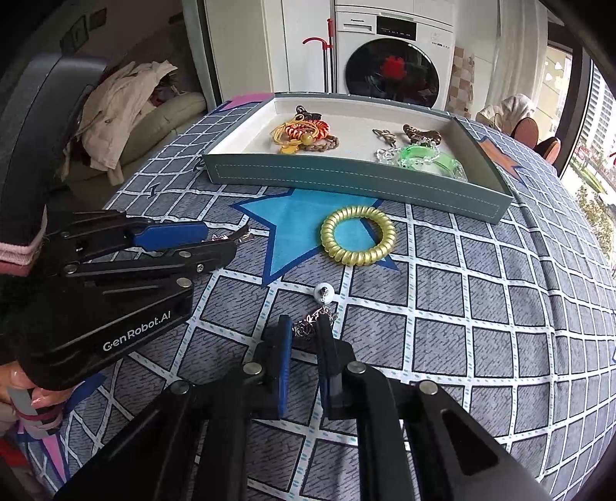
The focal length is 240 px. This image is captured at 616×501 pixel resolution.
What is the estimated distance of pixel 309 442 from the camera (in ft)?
0.303

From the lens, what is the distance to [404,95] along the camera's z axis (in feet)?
2.982

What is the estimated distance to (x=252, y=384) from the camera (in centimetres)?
7.2

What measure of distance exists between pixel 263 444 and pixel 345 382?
0.203 feet

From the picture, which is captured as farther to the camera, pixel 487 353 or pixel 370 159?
pixel 370 159

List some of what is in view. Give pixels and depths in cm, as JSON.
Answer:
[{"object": "white bead", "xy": [322, 291], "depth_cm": 14.0}]

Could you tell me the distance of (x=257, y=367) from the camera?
78mm

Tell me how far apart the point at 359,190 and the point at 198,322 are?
15.8 cm

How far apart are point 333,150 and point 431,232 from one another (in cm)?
13.9

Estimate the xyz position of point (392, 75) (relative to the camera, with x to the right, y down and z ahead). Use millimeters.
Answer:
(450, -933, 836)

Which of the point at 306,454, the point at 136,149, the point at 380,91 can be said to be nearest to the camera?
the point at 306,454

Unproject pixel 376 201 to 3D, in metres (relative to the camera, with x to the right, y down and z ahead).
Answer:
(0.063, -0.052, 0.189)

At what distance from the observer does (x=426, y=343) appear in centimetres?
11.8

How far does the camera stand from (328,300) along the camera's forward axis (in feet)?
0.452

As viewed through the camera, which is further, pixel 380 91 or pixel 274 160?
pixel 380 91

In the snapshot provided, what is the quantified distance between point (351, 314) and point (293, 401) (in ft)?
0.193

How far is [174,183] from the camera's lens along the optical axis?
23.4 centimetres

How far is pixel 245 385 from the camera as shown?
0.070 m
